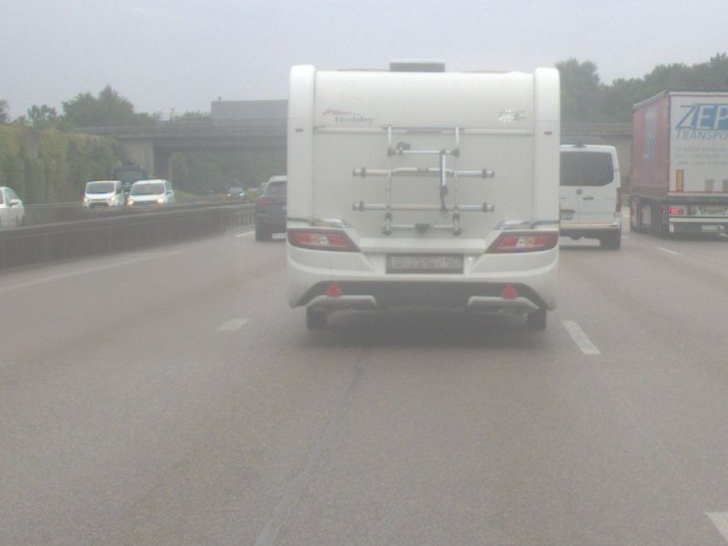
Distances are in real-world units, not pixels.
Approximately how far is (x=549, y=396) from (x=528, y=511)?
661cm

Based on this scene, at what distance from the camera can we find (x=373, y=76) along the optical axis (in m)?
24.1

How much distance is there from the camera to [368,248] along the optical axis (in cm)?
2400

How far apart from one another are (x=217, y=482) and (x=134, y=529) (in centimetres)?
199

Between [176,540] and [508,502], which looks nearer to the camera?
[176,540]

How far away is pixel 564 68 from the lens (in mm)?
24123

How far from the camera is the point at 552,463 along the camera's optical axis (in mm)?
15088

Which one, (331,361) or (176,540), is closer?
(176,540)

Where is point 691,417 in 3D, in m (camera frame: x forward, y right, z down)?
(17.97, 2.08, 0.92)

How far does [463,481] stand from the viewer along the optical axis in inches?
555

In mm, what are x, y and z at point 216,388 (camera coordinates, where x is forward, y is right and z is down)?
(20024, -1041, 807)

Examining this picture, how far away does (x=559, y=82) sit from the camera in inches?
949

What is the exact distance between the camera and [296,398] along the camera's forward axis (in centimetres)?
1928

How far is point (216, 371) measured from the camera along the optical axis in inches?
862

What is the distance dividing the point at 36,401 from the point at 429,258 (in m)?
6.04

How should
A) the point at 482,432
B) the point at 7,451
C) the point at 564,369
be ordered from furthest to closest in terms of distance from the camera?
the point at 564,369, the point at 482,432, the point at 7,451

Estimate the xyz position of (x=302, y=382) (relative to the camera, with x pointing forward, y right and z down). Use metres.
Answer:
(20.90, -0.45, 0.79)

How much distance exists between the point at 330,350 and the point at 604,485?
10.6 meters

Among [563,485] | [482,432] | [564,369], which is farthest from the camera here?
[564,369]

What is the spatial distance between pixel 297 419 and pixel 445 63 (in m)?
7.22

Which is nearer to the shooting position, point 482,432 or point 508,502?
point 508,502

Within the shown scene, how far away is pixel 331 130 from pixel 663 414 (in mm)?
6545

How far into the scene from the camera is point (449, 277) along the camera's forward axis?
24.0 meters
